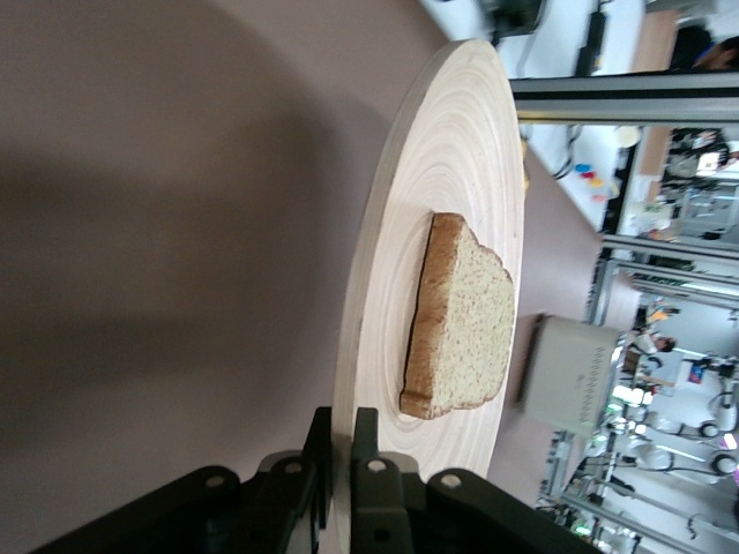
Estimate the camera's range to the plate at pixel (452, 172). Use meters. The camera is 0.251 meters from the plate at pixel (452, 172).
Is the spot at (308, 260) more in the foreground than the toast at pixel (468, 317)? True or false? False.
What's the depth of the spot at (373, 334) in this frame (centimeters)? Somewhere near 19.8 centimeters.
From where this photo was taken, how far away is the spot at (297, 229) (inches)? The camera is 13.4 inches from the spot at (297, 229).
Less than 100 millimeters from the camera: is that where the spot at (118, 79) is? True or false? False.
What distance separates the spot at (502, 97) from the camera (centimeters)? Close to 26.8 centimeters.
